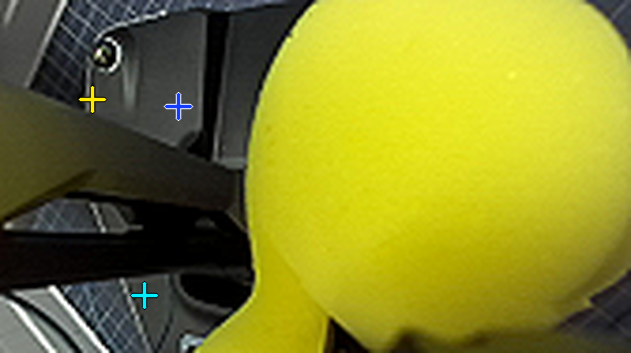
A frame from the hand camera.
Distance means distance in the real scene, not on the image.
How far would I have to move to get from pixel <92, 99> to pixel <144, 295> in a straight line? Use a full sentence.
A straight line from pixel <92, 99> to pixel <144, 295> would be 12.5 in long.
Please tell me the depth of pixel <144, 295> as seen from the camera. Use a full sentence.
In camera coordinates, pixel <144, 295> has a depth of 18.1 in.
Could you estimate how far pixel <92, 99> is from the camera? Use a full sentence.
The depth of pixel <92, 99> is 20.5 in.
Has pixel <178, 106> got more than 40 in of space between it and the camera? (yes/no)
No
